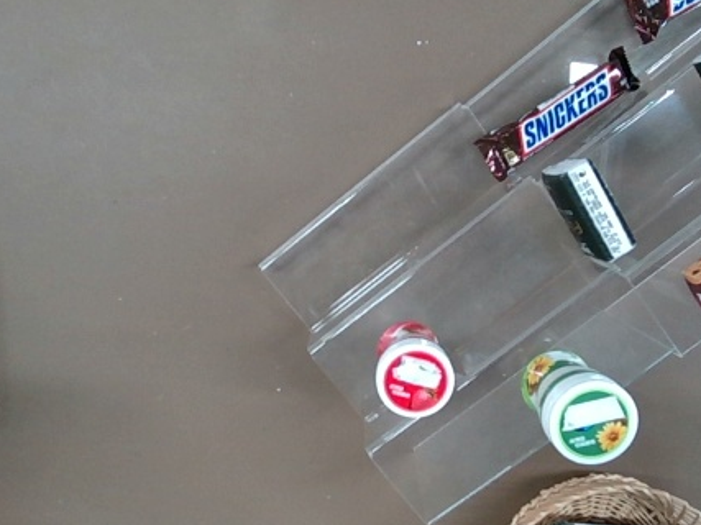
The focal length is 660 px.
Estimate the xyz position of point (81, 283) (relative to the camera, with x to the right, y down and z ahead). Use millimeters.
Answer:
(-248, 20, 610)

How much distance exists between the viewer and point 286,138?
58.7cm

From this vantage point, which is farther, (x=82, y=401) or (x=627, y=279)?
(x=82, y=401)

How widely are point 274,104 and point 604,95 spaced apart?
27.2 centimetres

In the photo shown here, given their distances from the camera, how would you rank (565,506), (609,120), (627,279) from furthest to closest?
(565,506) > (609,120) > (627,279)

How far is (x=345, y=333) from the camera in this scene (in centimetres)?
54.4

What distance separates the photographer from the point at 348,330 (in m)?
0.547

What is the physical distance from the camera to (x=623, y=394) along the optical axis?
1.176 feet

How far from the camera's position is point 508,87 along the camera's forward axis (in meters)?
0.572

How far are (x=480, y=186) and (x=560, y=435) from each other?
0.909 feet

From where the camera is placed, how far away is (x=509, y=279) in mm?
599

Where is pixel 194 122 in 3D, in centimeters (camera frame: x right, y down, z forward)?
(-13.6, -12.2, 58.7)

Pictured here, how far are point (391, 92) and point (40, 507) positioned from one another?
0.526 meters

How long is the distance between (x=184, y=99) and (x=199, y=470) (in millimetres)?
349

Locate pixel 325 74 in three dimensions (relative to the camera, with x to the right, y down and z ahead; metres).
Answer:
(-0.021, -0.162, 0.579)

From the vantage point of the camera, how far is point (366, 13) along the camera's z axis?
1.874 feet

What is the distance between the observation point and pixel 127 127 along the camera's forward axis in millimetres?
589

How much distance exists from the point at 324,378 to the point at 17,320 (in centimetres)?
29.1

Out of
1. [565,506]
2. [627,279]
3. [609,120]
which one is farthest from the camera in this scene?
[565,506]

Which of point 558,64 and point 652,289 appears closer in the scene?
point 652,289

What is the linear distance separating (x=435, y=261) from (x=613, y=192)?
0.555 ft

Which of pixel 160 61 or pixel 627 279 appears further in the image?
pixel 160 61

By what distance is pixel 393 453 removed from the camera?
571 millimetres
